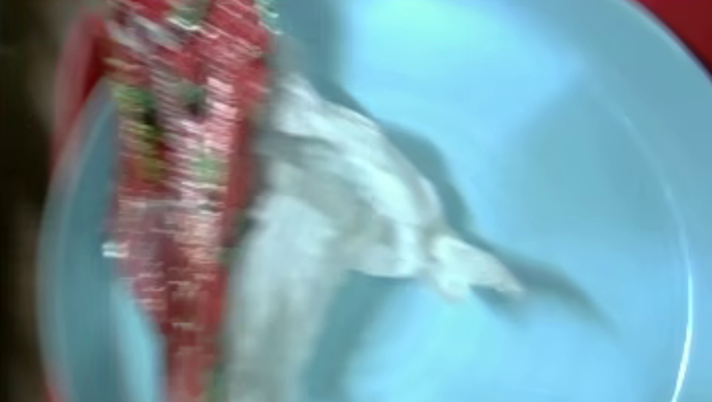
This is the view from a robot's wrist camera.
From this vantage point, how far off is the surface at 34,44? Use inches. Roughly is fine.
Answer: The distance from the camera to the surface at 34,44 is 9 in.
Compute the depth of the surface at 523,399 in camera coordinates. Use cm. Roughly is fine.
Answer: The camera sees the surface at 523,399 at a depth of 17 cm.
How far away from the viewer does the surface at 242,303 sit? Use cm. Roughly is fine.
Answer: Measured from the camera, the surface at 242,303 is 16 cm away.
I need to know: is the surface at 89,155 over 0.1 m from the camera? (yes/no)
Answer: yes
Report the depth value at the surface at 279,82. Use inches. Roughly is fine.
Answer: The z-distance from the camera to the surface at 279,82 is 7 in.
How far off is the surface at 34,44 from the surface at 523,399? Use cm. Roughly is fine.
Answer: The direct distance between the surface at 523,399 and the surface at 34,44 works out to 21 cm.
